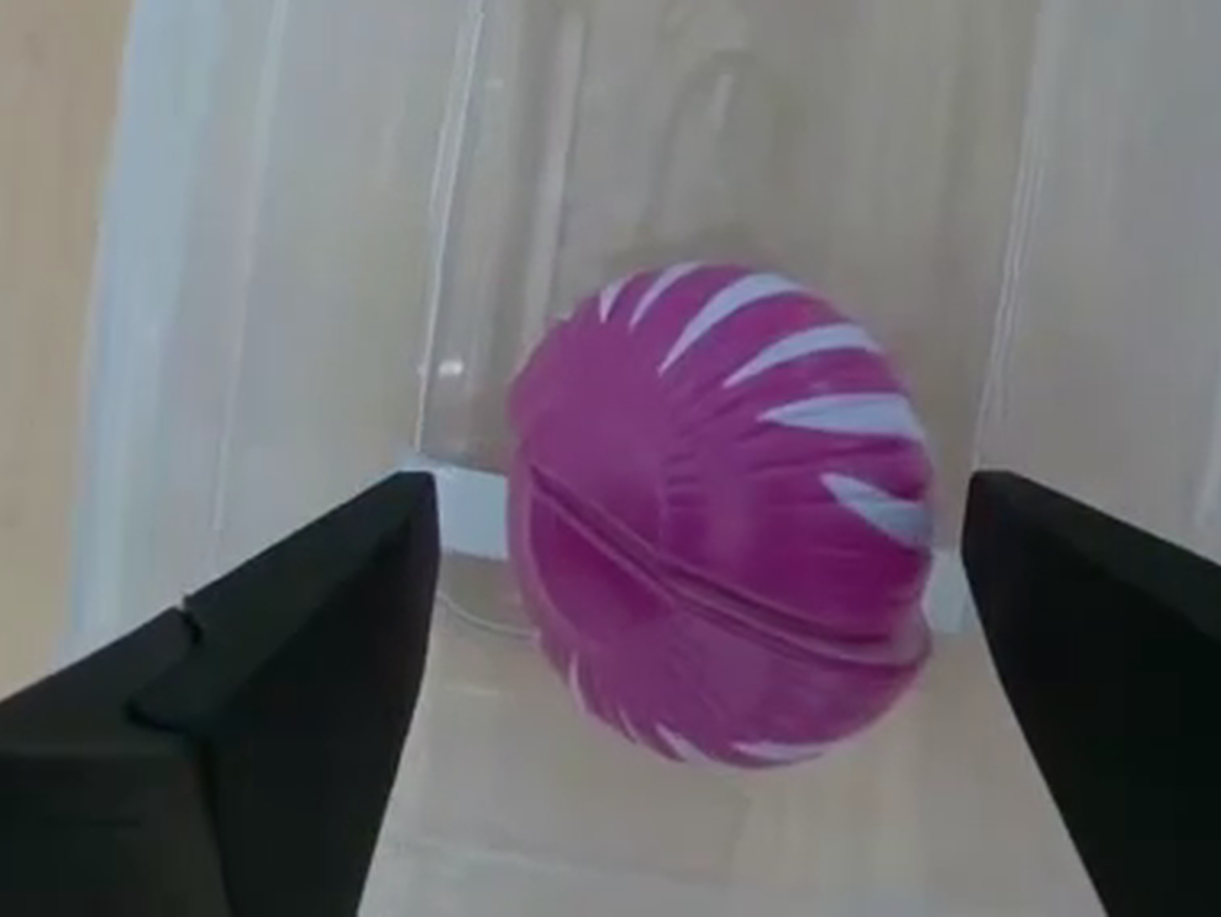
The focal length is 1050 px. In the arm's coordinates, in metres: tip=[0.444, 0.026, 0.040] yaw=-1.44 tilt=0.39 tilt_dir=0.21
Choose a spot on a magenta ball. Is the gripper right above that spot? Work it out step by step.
Magenta ball: at (725, 515)
Spot straight below the gripper: (712, 527)
Gap right in the image ≈ 0.001 m
Gap up in the image ≈ 0.002 m
Image right, in the arm's axes = (cos(yaw), sin(yaw)) = (cos(-1.44), sin(-1.44)) = (0.130, -0.991)
Image up, in the arm's axes = (-sin(yaw), cos(yaw)) = (0.991, 0.130)
Move = gap right × image right + gap up × image up = 0.001 × (0.130, -0.991) + 0.002 × (0.991, 0.130) = (0.002, -0.001) m
Goal = tip + move = (0.444, 0.026) + (0.002, -0.001) = (0.446, 0.025) m
Distance to move = √(0.002² + (-0.001)²) = 0.002 m
Lined up (within 0.02 m)? 0.002 < 0.02, so yes
